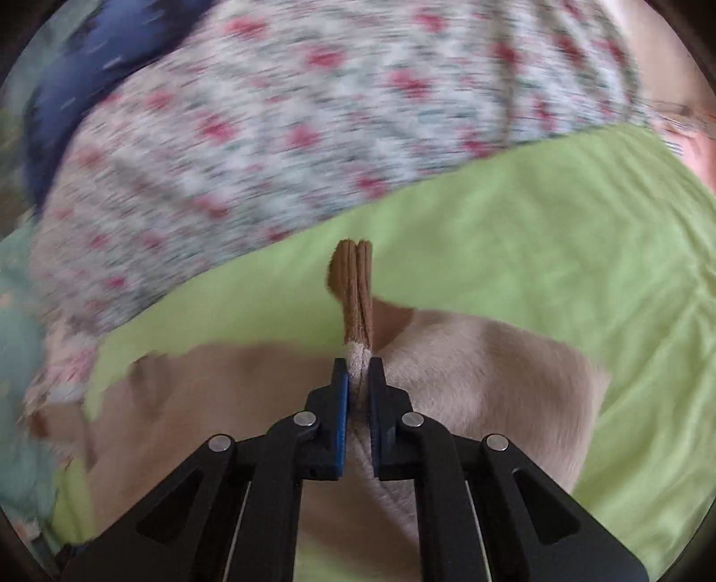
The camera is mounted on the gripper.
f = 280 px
Input: How far is the surface at (318, 461) from where the picture was taken, in mm?
Output: 63 mm
Input: Could you estimate how far the surface at (450, 416) is from the camera, in mm?
Output: 111 mm
Input: what is distance of the surface at (160, 134) to the camera
(in mm)
Output: 228 mm
Input: How much farther from the camera is the surface at (354, 207) than the surface at (540, 310), in mm?
Output: 169 mm
Input: What's the distance from my viewpoint to the surface at (155, 337), in mm?
Output: 362 mm
Input: please estimate depth for the surface at (168, 109)
(in mm)
Output: 218 mm
